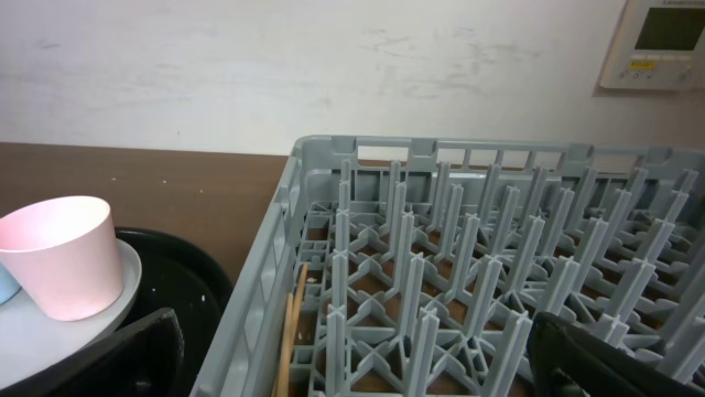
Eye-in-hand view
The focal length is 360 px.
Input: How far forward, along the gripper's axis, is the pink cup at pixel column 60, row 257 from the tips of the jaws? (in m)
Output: 0.140
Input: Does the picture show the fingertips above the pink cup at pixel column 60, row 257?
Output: no
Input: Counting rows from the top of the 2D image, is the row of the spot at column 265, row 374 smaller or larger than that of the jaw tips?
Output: larger
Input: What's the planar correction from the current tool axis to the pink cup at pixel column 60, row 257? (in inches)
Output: 8.2 left, then 2.9 down
